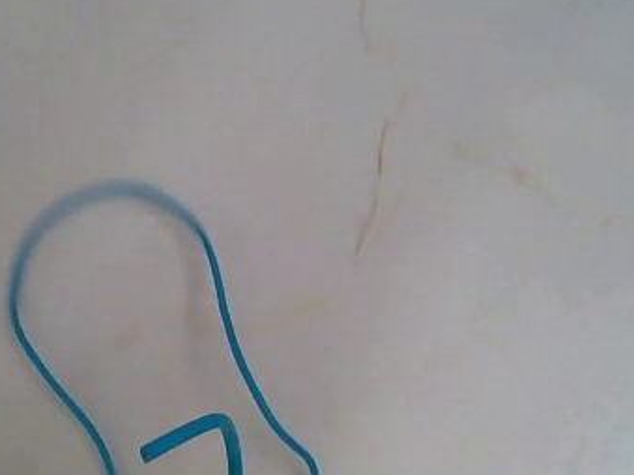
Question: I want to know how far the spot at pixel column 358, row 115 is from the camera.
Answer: 195 mm.

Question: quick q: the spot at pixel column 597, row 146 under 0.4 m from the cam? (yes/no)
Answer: Yes.

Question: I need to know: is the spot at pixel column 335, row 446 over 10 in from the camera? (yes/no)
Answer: No.

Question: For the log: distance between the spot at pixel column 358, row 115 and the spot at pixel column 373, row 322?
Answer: 54 mm.

